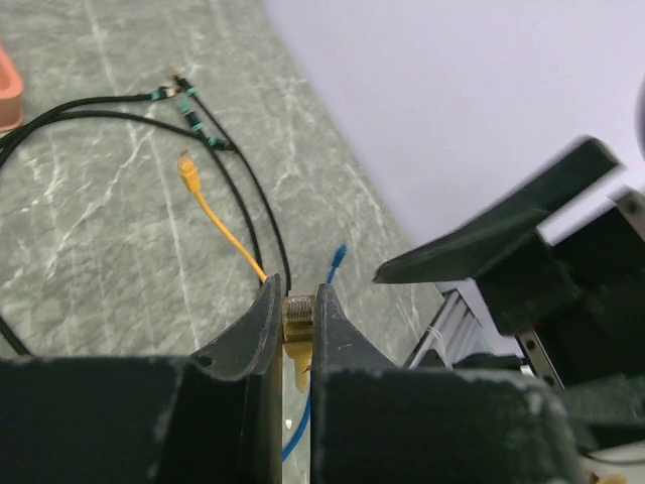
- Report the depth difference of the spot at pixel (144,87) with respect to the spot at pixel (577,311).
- 10.2 in
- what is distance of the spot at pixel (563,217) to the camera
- 24.8 in
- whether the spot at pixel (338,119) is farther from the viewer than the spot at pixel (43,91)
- yep
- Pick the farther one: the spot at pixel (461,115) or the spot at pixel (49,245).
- the spot at pixel (461,115)
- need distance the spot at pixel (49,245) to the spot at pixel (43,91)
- 6.4 in
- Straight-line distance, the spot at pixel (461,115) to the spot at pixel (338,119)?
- 8.8 in
